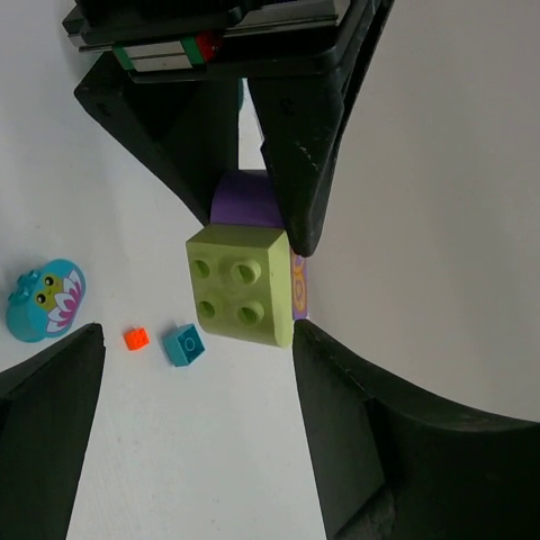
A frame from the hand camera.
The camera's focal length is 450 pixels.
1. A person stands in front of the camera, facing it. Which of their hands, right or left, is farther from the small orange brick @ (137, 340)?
left
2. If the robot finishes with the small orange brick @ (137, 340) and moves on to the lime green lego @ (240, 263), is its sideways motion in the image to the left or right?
right
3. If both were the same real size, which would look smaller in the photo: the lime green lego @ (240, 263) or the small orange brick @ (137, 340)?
the small orange brick
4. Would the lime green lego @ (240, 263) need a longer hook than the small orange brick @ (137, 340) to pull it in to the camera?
no
